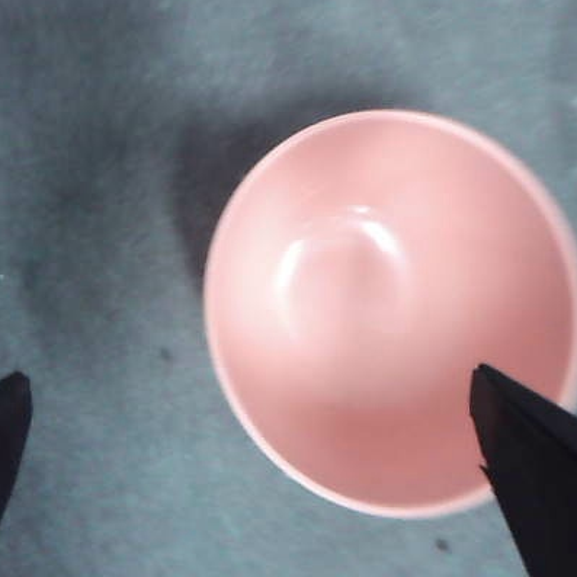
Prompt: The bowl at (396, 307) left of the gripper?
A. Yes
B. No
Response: B.

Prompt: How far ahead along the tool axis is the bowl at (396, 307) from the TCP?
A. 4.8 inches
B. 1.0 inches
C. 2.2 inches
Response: A.

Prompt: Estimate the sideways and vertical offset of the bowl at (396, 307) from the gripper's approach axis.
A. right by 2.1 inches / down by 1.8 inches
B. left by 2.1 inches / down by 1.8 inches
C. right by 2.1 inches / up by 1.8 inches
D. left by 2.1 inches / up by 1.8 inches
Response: A.

